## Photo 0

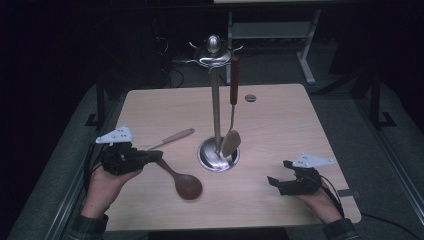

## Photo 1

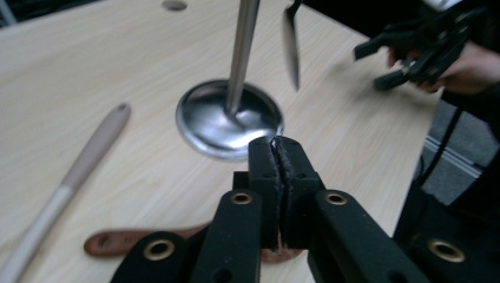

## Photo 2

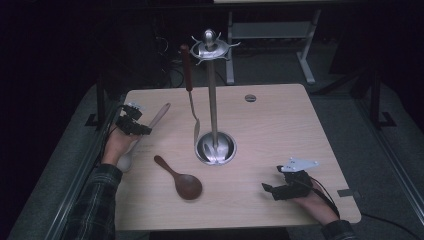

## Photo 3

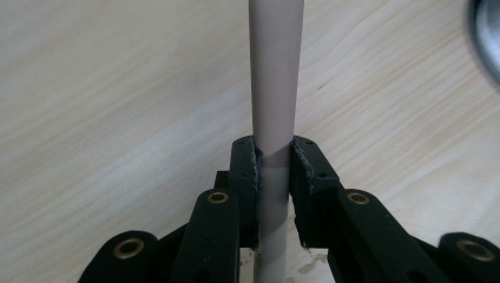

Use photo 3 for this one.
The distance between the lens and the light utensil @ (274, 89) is 0.080 m.
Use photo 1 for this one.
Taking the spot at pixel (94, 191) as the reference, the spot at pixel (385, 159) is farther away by 0.102 m.
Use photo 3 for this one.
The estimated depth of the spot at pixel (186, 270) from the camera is 0.049 m.
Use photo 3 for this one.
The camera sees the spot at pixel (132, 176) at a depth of 0.157 m.
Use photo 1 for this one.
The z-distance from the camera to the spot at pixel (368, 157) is 0.364 m.
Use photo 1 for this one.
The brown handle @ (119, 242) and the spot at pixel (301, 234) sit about 0.210 m from each other.
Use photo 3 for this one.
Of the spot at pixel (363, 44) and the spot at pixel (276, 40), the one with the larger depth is the spot at pixel (363, 44).
